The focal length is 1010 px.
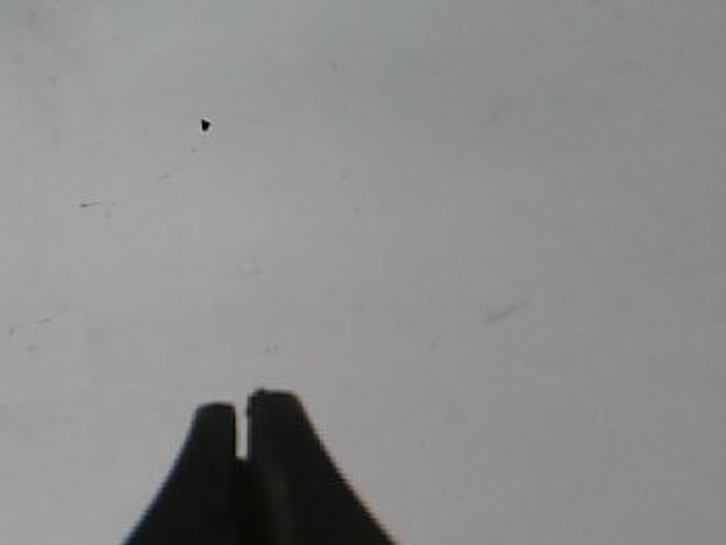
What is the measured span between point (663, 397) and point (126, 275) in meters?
0.192

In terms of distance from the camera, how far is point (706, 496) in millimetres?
350

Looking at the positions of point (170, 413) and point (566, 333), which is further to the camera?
point (566, 333)

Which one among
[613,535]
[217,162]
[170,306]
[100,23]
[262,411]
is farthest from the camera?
[100,23]

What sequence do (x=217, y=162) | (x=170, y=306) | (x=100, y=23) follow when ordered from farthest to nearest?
(x=100, y=23)
(x=217, y=162)
(x=170, y=306)

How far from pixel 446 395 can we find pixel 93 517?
0.125m

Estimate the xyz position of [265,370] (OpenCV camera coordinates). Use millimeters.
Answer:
(-34, 34, 358)

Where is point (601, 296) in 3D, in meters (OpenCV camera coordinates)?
(0.084, 0.008, 0.379)

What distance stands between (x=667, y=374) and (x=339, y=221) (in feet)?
0.410

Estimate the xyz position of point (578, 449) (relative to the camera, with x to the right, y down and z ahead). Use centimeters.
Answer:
(7.0, 5.8, 35.4)

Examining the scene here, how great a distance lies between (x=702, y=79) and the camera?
16.76 inches

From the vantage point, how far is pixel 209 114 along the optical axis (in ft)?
1.325

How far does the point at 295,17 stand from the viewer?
1.405 feet

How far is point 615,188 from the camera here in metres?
0.400

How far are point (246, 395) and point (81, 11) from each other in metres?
0.188

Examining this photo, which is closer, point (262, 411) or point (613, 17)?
point (262, 411)

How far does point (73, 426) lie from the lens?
344 millimetres

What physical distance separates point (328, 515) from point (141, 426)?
10.62 inches

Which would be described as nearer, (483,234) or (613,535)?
(613,535)

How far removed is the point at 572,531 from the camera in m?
0.342

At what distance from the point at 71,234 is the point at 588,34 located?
8.98 inches

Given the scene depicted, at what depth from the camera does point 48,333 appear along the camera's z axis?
0.358 metres

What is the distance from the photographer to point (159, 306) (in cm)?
36.6
